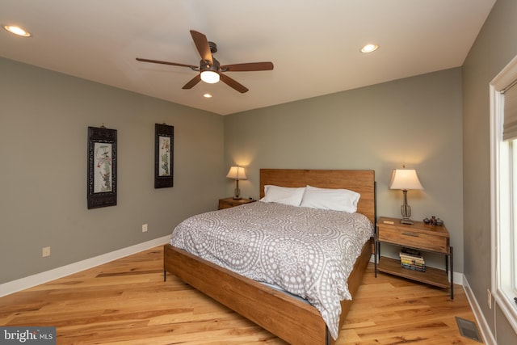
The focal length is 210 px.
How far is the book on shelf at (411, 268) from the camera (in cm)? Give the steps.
Edges: (400, 266), (425, 269)
Physical size ≈ 29.8 cm
Size in the image = √((425 - 400)² + (269 - 266)²) = 25 px
Depth = focal length × physical size / size in the image = 210 × 29.8 / 25 = 250.3 cm
